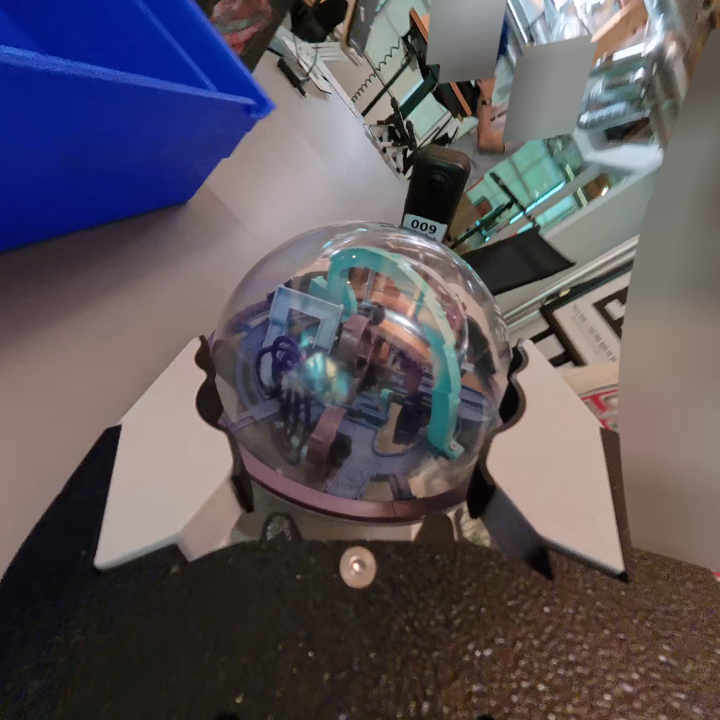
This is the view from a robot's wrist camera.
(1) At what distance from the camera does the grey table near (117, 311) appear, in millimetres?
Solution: ~169 millimetres
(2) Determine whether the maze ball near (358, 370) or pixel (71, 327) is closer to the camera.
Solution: the maze ball near (358, 370)
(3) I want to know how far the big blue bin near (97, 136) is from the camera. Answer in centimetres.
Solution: ~12.2 centimetres
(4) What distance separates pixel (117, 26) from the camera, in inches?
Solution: ~7.9 inches
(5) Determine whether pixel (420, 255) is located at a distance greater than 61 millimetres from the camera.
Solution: yes
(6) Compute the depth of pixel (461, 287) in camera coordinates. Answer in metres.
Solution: ~0.121 metres
